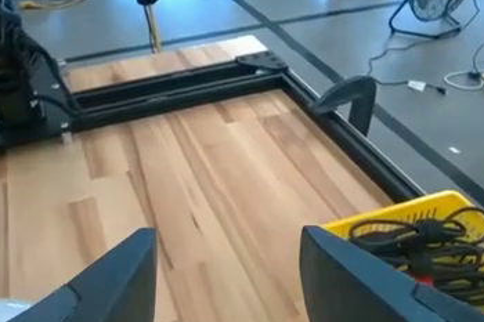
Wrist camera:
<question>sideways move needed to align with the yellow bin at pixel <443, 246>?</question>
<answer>19.2 centimetres to the right</answer>
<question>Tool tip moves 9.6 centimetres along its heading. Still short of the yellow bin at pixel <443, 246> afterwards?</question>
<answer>yes</answer>
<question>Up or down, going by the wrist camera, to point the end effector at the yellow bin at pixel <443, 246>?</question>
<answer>down</answer>
